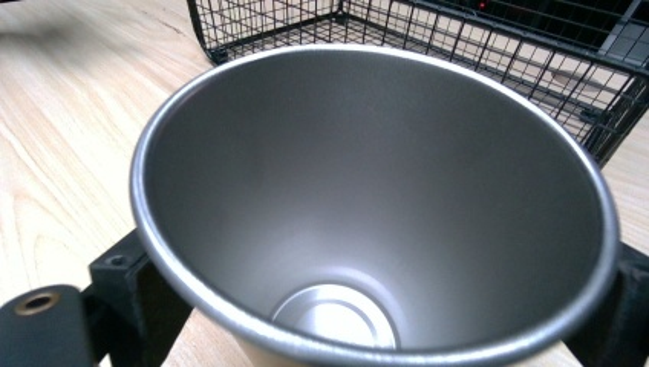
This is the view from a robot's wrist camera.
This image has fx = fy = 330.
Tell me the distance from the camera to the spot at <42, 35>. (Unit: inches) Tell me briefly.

Looks like 13.5 inches.

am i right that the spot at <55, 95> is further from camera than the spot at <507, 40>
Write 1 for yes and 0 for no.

0

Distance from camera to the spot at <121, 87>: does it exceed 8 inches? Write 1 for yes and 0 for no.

1

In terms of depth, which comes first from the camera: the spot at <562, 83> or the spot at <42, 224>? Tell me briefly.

The spot at <42, 224> is closest.

